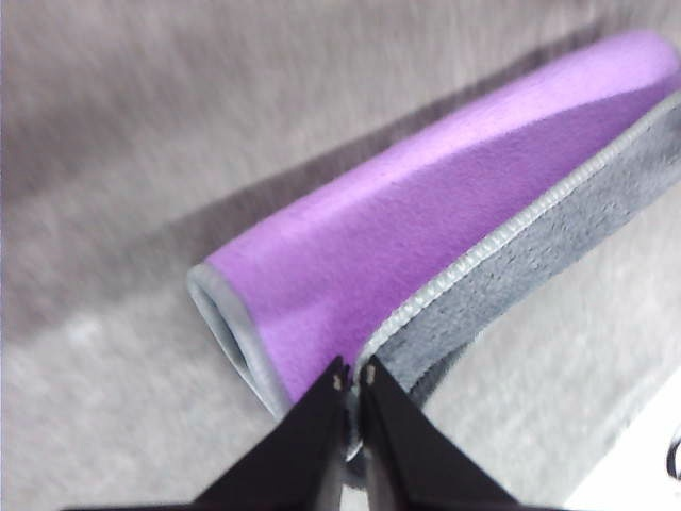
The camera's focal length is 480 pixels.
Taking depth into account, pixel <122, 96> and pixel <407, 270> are 4 inches apart.
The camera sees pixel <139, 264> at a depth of 6 inches.
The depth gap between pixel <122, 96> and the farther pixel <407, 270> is 1 inch.
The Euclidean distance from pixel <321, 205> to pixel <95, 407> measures 4 inches.
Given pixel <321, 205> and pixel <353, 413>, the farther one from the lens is pixel <321, 205>.
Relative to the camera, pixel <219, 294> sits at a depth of 6 inches.
